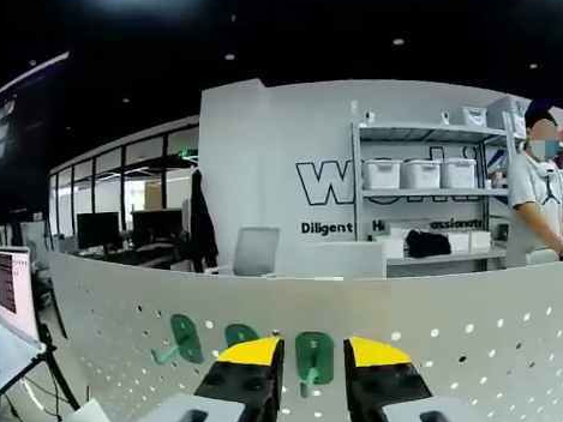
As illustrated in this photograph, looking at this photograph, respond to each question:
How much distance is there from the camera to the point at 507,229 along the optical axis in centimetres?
214.6

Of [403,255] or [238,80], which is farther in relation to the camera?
[238,80]

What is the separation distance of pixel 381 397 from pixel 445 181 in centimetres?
231.9

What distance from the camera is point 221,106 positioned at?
9.010 feet

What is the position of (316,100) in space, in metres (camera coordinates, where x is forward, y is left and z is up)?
(2.623, -0.363, 1.243)

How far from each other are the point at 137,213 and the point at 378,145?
3.33 m

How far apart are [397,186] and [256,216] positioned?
4.842ft

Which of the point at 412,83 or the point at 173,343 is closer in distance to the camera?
the point at 173,343

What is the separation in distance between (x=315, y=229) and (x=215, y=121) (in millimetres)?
1676

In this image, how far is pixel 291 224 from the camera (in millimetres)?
2711

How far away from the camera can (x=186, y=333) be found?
173 mm

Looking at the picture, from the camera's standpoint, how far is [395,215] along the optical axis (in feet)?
8.12

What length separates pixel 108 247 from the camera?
222.5cm

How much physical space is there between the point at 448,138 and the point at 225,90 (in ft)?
8.41

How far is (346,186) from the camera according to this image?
259.3 cm

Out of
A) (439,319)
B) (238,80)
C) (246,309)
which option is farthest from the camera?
(238,80)

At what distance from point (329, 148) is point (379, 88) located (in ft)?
3.07

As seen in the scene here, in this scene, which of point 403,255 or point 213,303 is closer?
point 213,303

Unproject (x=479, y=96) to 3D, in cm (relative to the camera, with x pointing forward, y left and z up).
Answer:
(217.1, -237.0, 146.4)

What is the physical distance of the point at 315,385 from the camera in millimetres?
147

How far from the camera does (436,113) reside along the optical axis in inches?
91.15

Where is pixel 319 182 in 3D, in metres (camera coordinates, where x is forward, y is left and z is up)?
(2.644, -0.403, 0.299)

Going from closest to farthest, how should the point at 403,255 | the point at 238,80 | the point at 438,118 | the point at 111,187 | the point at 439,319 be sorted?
the point at 439,319 → the point at 403,255 → the point at 438,118 → the point at 238,80 → the point at 111,187
